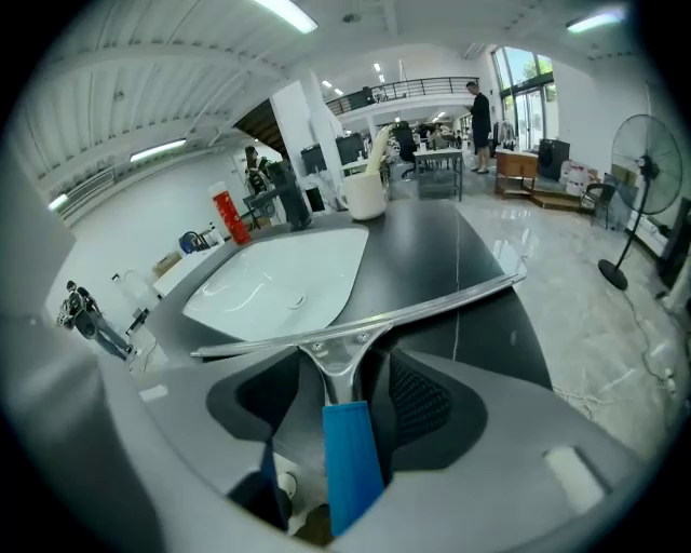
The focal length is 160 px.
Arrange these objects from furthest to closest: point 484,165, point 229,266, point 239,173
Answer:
point 239,173, point 484,165, point 229,266

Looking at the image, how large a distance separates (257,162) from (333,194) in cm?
142.9

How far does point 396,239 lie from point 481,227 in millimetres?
1946

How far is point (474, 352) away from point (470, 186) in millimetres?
3296

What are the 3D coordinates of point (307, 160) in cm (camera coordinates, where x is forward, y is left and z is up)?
(292.5, 79.4, 230.1)

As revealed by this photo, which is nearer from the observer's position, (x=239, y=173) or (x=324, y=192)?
(x=324, y=192)

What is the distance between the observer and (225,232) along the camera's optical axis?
4.451m

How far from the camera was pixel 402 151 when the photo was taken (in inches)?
108.54

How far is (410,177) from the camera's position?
3.039 metres

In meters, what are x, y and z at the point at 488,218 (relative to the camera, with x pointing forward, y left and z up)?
(1.620, -1.798, 0.679)

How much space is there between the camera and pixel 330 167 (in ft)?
8.962

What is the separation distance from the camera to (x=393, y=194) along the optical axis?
2.776 m

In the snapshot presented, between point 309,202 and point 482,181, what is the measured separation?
3082mm

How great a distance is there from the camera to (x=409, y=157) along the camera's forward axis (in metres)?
2.754

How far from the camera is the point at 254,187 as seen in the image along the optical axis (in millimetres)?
2326

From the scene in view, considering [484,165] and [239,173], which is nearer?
[484,165]

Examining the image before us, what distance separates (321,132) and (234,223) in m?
3.037

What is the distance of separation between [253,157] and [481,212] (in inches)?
139.41

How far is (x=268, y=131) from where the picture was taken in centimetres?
340.9

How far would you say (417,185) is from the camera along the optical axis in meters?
2.594

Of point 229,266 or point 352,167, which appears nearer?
point 229,266

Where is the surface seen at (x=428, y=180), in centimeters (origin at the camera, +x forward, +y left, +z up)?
(247.7, -144.2, 161.0)

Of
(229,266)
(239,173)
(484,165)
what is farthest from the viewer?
(239,173)
